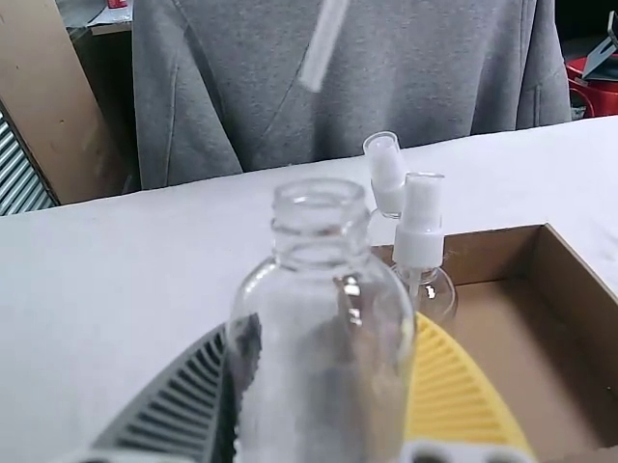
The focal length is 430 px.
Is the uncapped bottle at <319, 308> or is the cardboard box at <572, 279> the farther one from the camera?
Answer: cardboard box
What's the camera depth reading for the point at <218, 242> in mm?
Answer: 404
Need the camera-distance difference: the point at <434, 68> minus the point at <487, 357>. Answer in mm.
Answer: 212
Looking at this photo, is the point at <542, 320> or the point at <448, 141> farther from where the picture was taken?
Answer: point at <448, 141>
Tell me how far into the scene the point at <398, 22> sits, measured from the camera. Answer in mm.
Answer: 466
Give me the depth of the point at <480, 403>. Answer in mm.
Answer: 108
